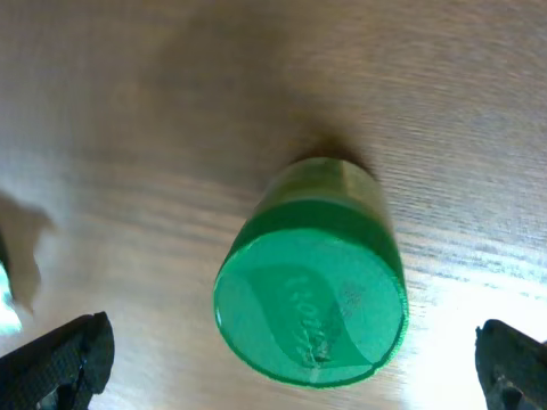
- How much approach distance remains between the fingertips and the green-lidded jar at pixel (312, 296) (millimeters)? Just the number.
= 23
